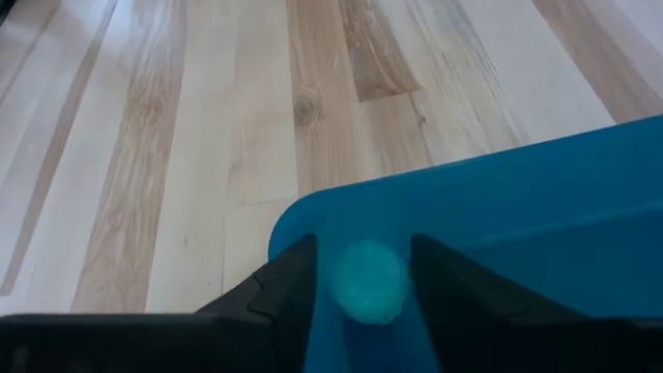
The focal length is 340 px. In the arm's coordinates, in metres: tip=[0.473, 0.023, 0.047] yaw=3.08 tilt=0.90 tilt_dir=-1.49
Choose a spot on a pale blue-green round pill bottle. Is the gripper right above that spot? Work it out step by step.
Pale blue-green round pill bottle: pixel (369, 280)
Spot straight below the gripper: (366, 246)
Gap right in the picture ≈ 0.001 m
Gap up in the picture ≈ -0.013 m
Picture right, in the arm's axes = (cos(yaw), sin(yaw)) = (cos(3.08), sin(3.08)) = (-0.998, 0.062)
Picture up, in the arm's axes = (-sin(yaw), cos(yaw)) = (-0.062, -0.998)
Move = gap right × picture right + gap up × picture up = 0.001 × (-0.998, 0.062) + (-0.013) × (-0.062, -0.998) = (0.000, 0.013) m
Goal = tip + move = (0.473, 0.023) + (0.000, 0.013) = (0.473, 0.036) m
Distance to move = √(0.000² + 0.013²) = 0.013 m
Lined up (within 0.02 m)? 0.013 < 0.02, so yes
